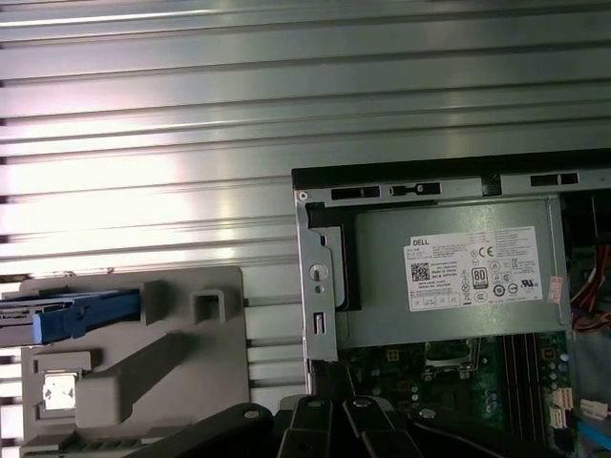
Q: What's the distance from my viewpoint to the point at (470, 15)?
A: About 38.6 cm
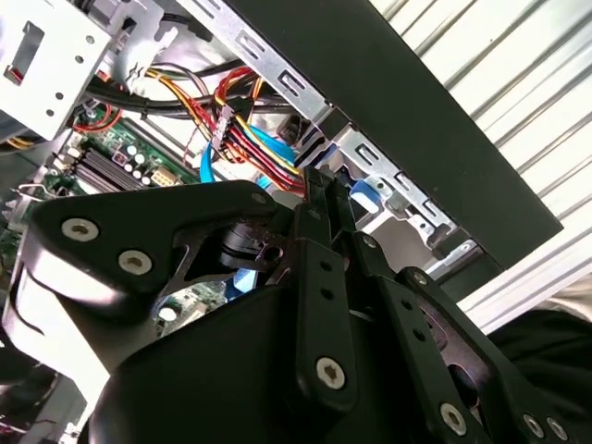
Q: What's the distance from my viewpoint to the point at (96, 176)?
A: About 32.9 cm
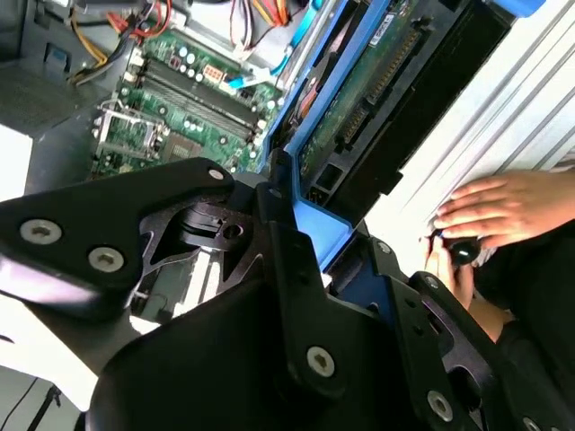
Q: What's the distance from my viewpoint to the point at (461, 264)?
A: About 47.6 cm
